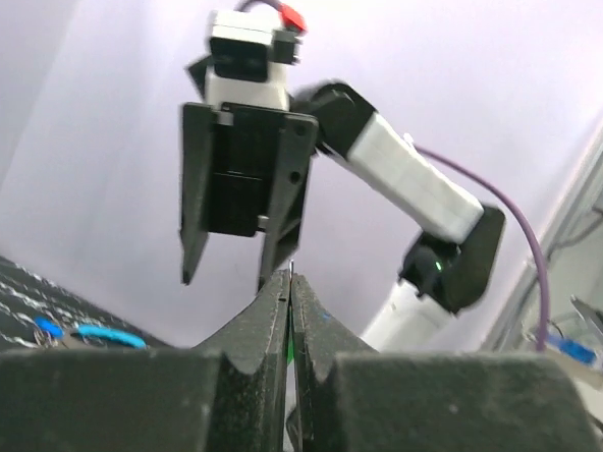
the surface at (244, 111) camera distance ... 28.5 cm.
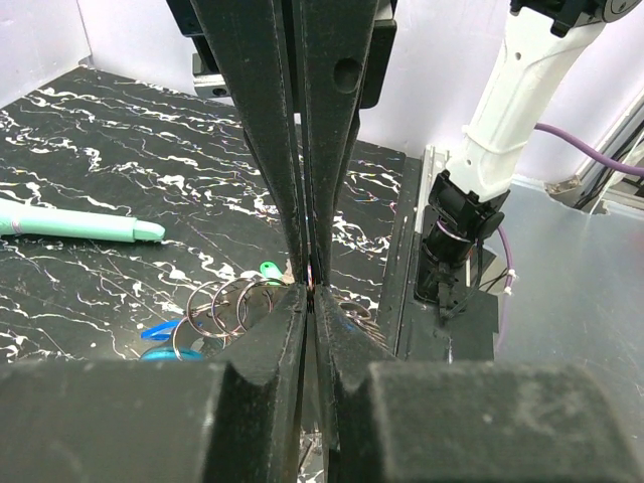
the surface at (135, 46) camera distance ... 80.1 cm.
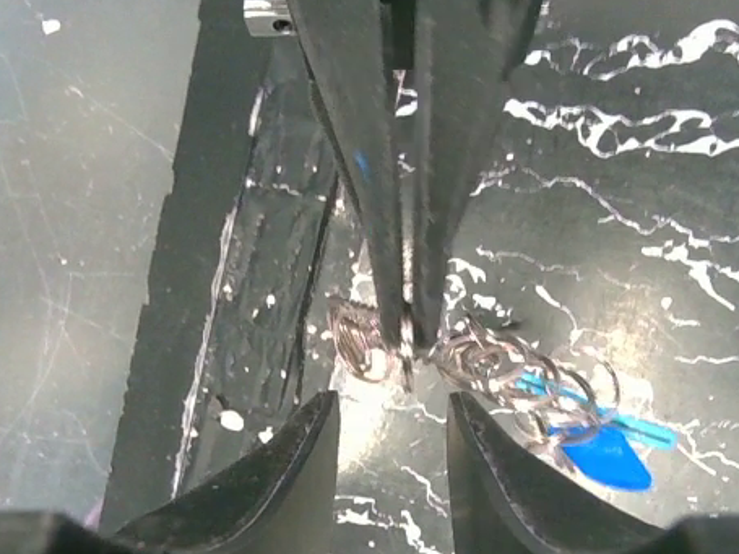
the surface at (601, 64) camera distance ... 39.8 cm.
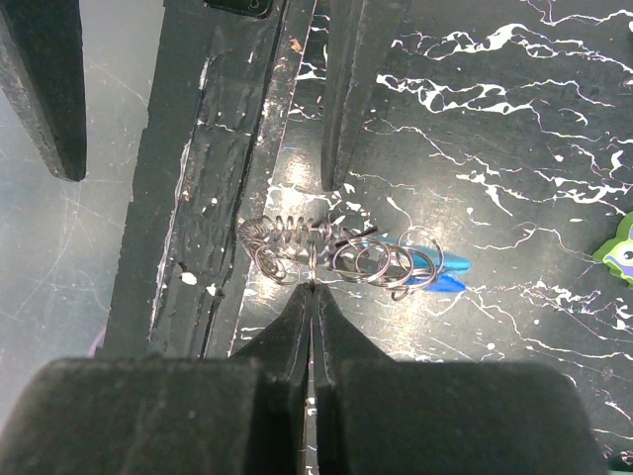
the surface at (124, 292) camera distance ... 44.1 cm.
